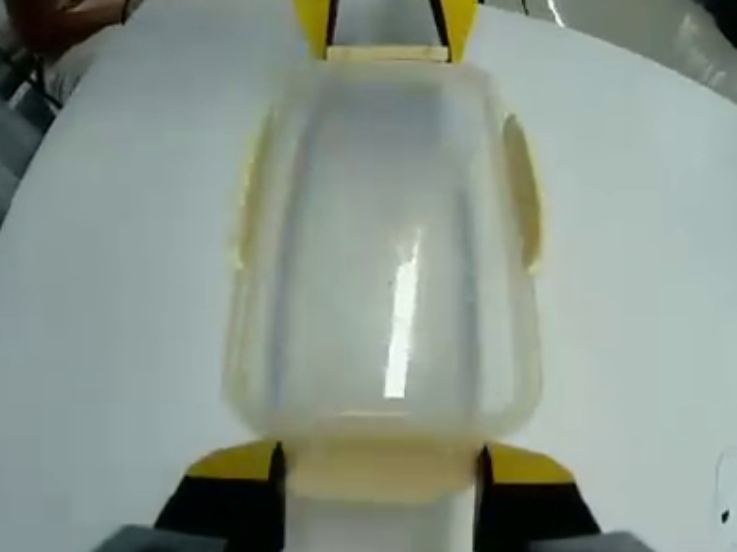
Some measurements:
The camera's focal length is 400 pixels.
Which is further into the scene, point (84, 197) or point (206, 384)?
Point (84, 197)

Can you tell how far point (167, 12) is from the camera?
32.3 centimetres

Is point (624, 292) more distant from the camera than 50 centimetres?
No

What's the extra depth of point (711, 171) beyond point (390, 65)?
11.1 centimetres

